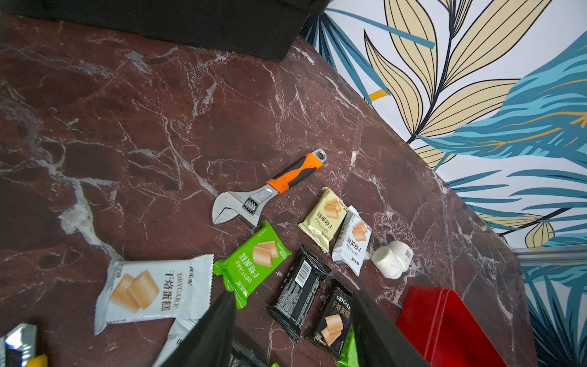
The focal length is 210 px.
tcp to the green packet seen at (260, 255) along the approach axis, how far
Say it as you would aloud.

eleven centimetres

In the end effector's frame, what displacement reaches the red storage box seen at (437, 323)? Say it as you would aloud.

right by twenty centimetres, down by twenty centimetres and forward by eleven centimetres

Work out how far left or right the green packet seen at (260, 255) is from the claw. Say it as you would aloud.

left by four centimetres

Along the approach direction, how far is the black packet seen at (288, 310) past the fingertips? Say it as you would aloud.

eight centimetres

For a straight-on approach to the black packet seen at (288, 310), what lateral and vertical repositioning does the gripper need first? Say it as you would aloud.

left by zero centimetres and down by fourteen centimetres

